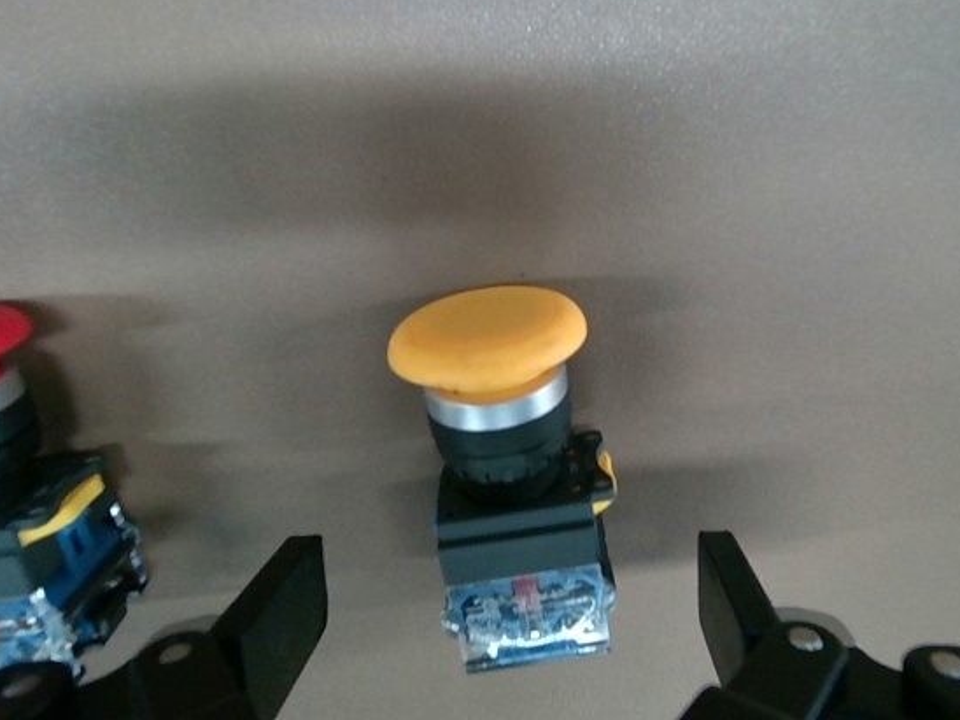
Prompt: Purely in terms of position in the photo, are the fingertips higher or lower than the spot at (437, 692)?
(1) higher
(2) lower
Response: 1

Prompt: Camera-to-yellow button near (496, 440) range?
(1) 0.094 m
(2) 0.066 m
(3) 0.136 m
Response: 3

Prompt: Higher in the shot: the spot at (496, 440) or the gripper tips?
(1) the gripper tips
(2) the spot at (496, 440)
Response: 2

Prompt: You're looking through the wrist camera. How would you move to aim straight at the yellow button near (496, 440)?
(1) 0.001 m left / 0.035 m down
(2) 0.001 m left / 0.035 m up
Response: 2

